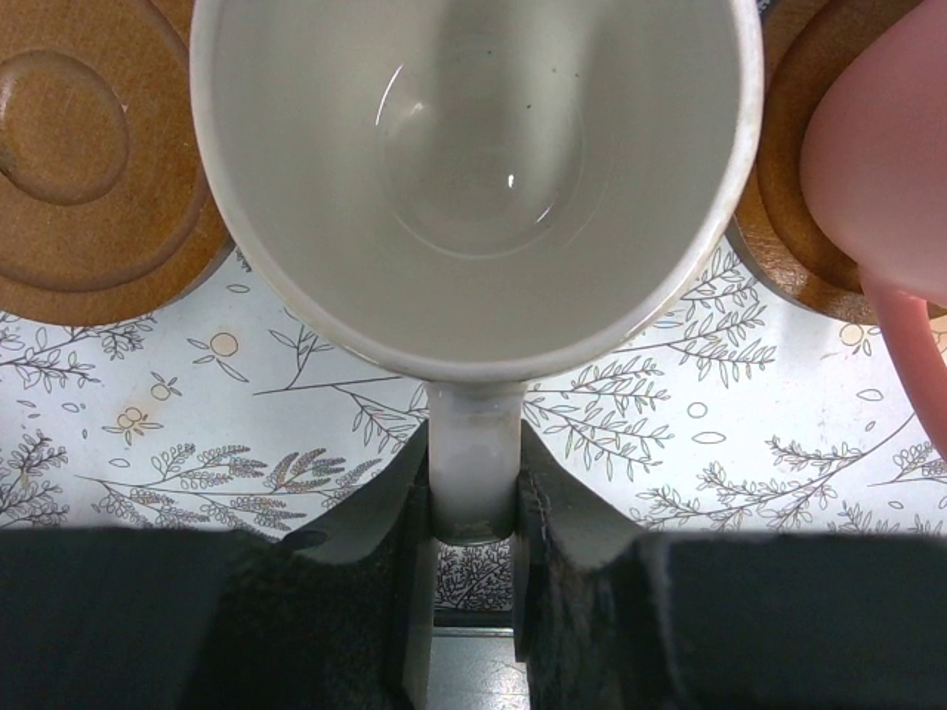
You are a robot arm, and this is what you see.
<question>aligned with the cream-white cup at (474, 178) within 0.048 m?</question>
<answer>yes</answer>
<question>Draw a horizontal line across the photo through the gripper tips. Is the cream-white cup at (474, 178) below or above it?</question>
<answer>The cream-white cup at (474, 178) appears above the gripper tips in the photo.</answer>
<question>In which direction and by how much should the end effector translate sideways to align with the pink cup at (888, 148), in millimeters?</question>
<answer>I need to move sideways to line up with the pink cup at (888, 148), and the move is 86 mm right.</answer>
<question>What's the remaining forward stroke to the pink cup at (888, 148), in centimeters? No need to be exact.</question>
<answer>The forward offset of the pink cup at (888, 148) from the gripper's fingertips along the tool axis is 3 cm.</answer>
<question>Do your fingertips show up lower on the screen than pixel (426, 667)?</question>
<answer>No.</answer>
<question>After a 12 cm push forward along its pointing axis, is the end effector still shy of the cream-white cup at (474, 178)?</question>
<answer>no</answer>
